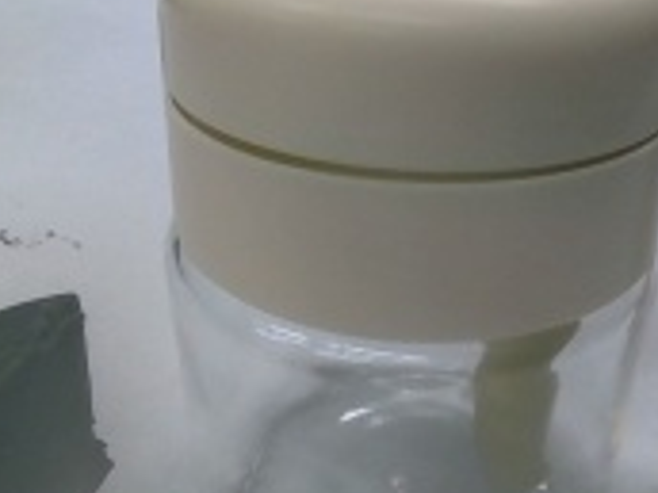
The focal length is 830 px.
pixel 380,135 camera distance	10 centimeters.
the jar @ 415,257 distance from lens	11 centimeters.
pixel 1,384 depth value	7 centimeters.
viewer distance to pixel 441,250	11 centimeters.
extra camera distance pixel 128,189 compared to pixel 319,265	20 centimeters.
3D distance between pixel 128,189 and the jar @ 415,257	22 centimeters.
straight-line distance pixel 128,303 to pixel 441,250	15 centimeters.
